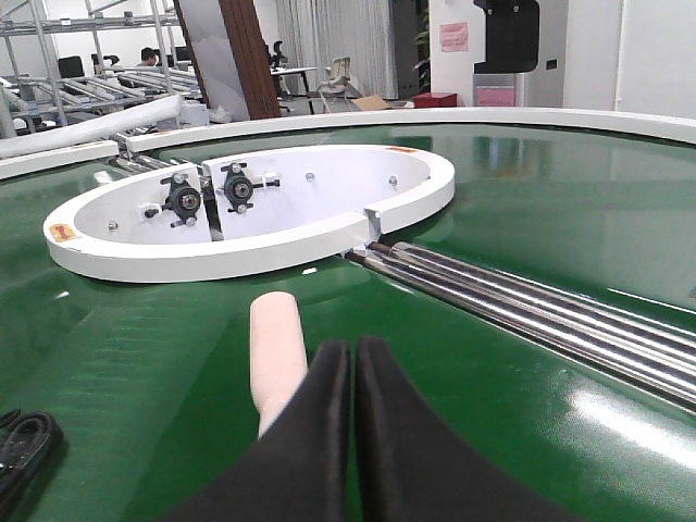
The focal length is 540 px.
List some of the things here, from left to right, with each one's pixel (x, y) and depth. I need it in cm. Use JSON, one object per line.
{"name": "black plastic part", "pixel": [27, 440], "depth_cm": 36.1}
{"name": "black plastic part", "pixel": [238, 189], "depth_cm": 111.3}
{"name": "pale pink rounded stick", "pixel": [278, 365], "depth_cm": 34.2}
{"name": "metal rod", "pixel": [673, 380], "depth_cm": 38.3}

